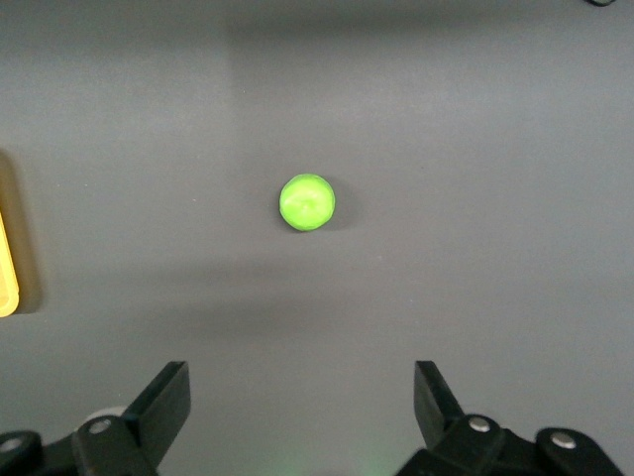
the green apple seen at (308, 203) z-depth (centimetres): 51.0
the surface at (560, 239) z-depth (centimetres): 58.0
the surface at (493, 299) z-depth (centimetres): 60.6
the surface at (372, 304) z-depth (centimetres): 61.3
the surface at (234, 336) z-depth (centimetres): 63.3
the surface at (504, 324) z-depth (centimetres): 61.6
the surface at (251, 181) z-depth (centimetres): 57.2
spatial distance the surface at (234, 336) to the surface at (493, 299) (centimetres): 42.3
